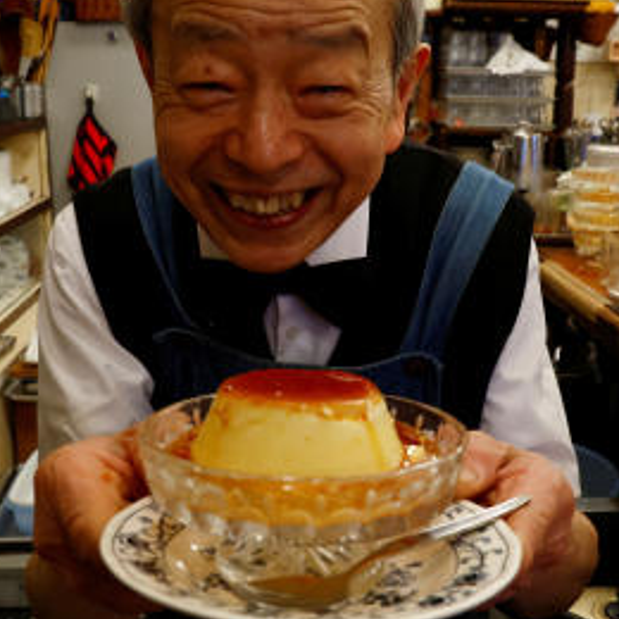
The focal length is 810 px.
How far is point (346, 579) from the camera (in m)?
0.710
